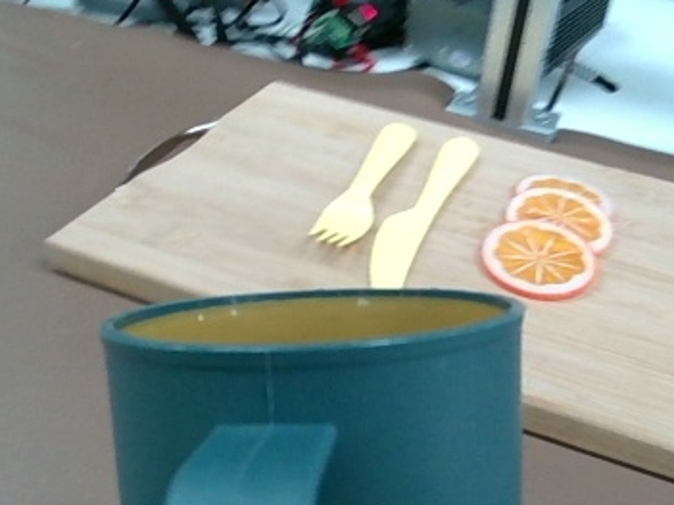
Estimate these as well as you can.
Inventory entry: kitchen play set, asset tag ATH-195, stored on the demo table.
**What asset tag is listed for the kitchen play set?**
The kitchen play set's asset tag is ATH-195.

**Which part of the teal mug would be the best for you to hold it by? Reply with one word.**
Handle

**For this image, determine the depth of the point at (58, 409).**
~290 mm

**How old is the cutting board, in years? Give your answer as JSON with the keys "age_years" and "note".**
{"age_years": null, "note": "The board's age can't be told from the photo."}

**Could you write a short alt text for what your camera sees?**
A teal mug stands in front of a wooden board holding a yellow fork, a yellow knife and orange slices.

